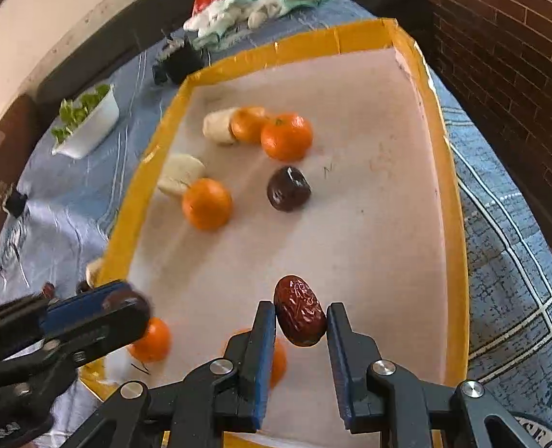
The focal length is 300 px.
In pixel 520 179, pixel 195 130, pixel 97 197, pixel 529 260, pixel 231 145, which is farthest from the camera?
pixel 520 179

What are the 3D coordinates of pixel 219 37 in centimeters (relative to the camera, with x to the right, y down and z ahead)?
(-9.6, -30.4, 40.7)

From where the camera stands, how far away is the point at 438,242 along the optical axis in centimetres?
14.3

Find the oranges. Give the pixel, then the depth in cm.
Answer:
(206,205), 19.8 cm

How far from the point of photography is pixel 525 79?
0.497 m

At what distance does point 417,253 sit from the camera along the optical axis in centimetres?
14.7

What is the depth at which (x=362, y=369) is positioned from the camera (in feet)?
0.251

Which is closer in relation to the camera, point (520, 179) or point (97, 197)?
point (97, 197)

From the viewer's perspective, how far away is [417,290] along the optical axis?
0.139 meters

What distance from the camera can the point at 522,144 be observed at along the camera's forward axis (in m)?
0.643

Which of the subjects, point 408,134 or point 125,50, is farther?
point 125,50

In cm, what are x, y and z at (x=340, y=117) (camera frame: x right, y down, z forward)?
(4.9, -8.5, 21.9)

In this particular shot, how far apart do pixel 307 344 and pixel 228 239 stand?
11.2 cm

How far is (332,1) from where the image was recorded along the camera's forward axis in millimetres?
360

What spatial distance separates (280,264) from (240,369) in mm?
106

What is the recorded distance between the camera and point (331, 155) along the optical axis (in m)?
0.205

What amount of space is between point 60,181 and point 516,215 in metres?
0.625

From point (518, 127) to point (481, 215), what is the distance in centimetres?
82.0
